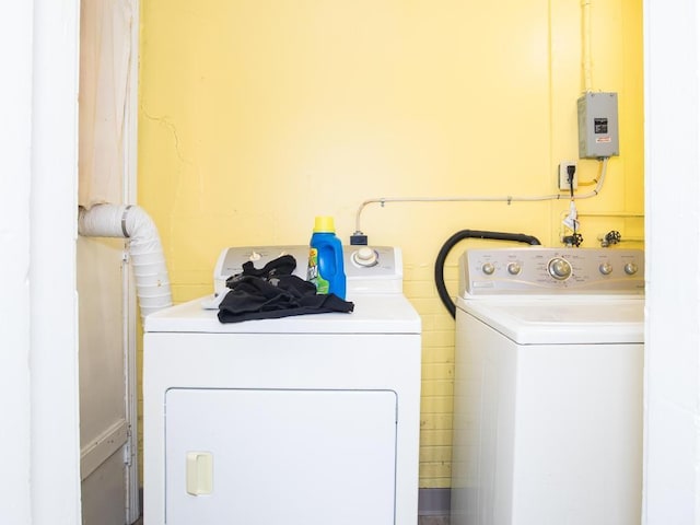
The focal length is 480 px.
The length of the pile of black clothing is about 0.30 meters.
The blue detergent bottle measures 0.09 meters across.
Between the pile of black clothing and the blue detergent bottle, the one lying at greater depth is the blue detergent bottle.
